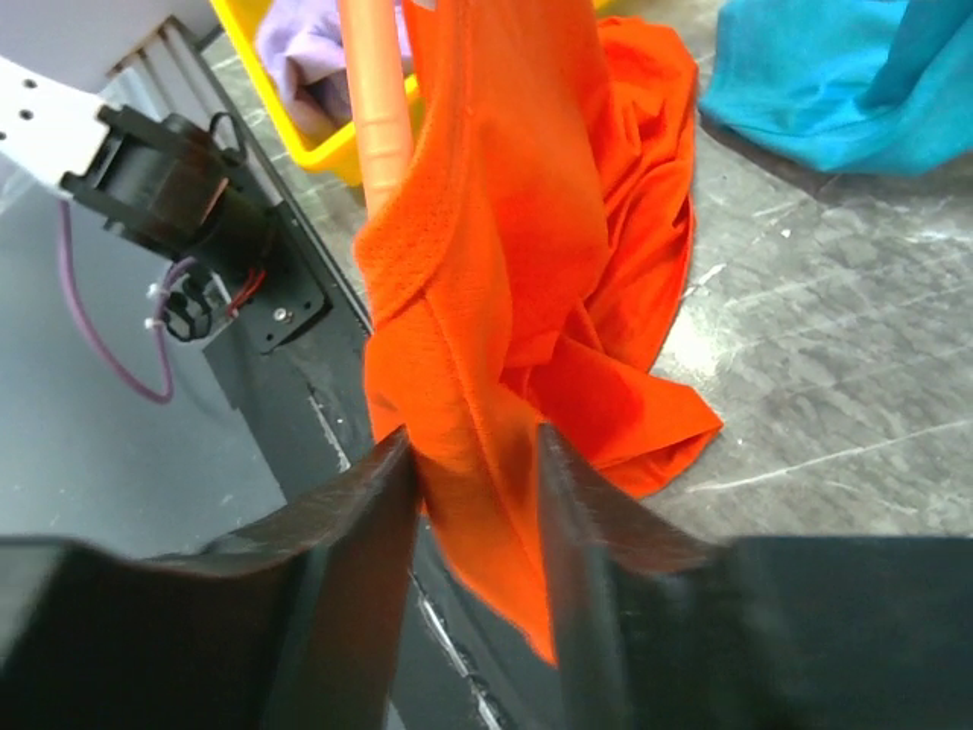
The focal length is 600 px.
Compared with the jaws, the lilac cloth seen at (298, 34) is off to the left.
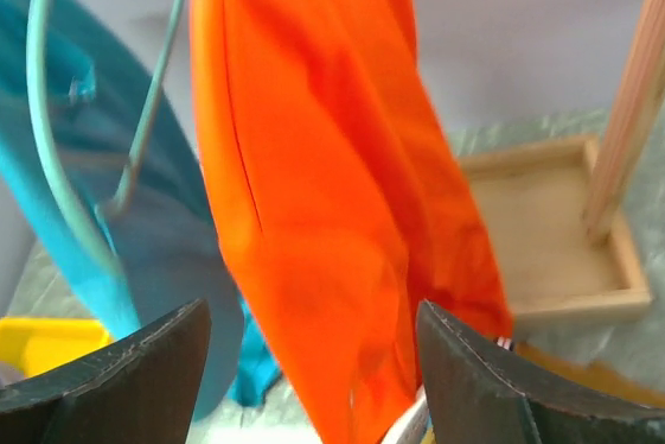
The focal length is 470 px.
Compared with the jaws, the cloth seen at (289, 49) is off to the left.
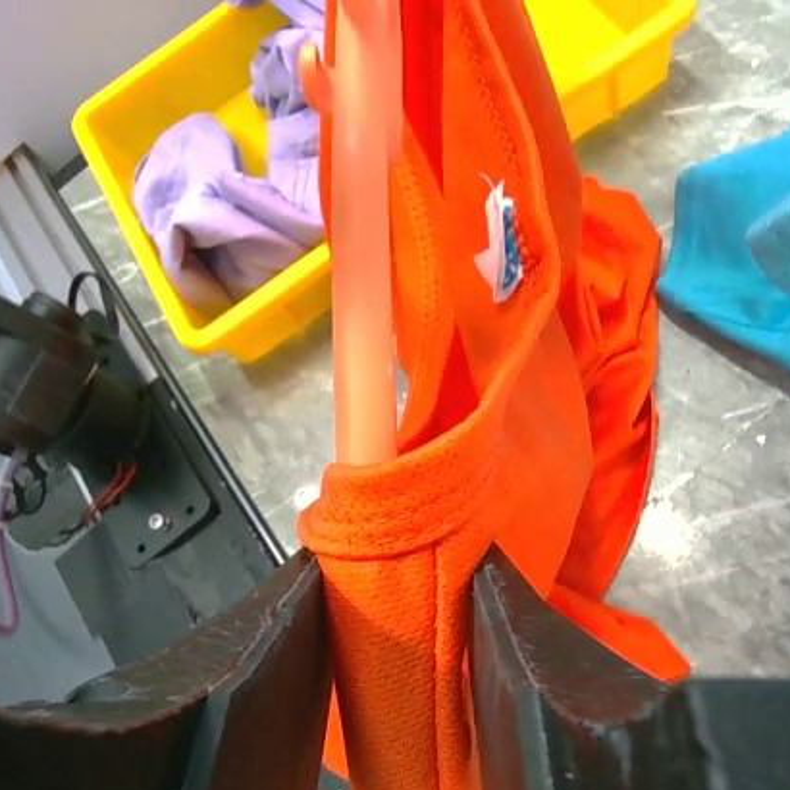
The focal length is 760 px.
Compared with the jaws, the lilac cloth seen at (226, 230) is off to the left.
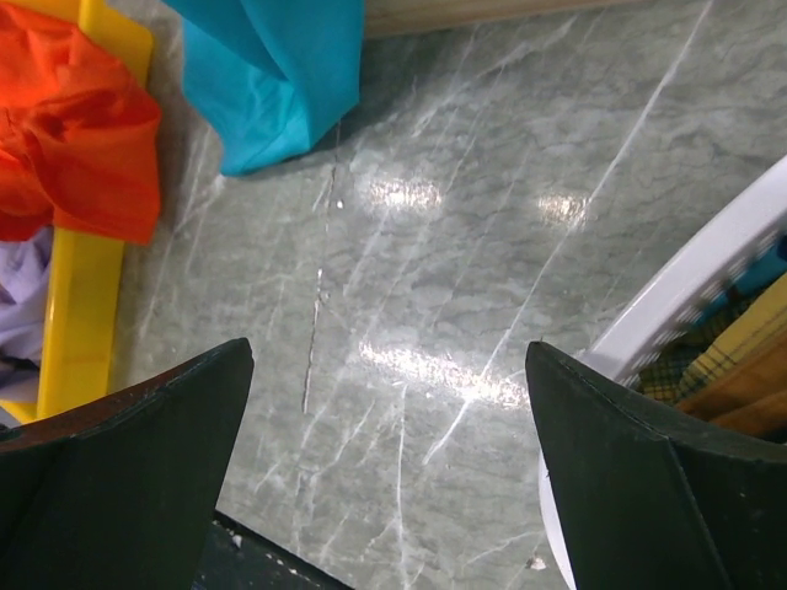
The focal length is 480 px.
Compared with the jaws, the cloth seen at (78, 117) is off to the left.
